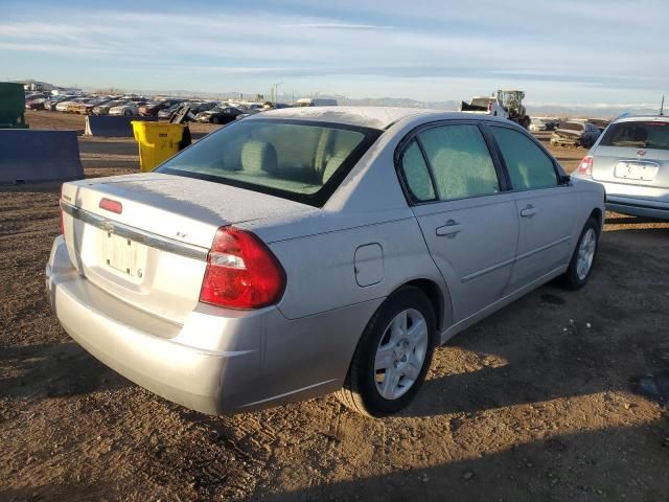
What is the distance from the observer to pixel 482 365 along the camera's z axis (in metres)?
3.65

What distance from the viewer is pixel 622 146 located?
7691 mm

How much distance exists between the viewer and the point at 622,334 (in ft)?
13.9

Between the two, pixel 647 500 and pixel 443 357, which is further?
pixel 443 357

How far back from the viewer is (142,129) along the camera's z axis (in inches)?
399

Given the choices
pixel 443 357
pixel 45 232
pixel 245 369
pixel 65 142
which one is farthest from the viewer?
pixel 65 142

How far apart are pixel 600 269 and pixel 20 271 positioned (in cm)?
583

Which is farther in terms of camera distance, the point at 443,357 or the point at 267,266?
the point at 443,357

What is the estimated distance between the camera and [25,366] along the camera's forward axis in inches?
132

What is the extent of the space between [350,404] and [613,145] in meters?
6.72

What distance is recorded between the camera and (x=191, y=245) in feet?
7.35

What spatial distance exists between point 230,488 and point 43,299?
272 cm

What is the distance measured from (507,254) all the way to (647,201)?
464cm

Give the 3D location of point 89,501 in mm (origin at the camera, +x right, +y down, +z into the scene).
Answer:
(-1043, 1065, 2311)

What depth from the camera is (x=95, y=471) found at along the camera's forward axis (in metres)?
2.50

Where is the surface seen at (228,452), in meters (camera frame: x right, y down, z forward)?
(-0.52, 0.99, 2.68)

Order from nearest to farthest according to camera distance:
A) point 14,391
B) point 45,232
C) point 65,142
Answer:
1. point 14,391
2. point 45,232
3. point 65,142

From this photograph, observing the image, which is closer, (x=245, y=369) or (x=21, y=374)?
(x=245, y=369)

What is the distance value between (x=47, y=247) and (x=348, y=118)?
13.4ft

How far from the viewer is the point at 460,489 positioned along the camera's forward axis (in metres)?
2.50

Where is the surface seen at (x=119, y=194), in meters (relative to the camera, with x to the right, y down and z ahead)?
(-1.04, -0.27, 2.62)

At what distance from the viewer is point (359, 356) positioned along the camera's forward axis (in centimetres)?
266

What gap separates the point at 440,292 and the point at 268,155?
1.27 meters
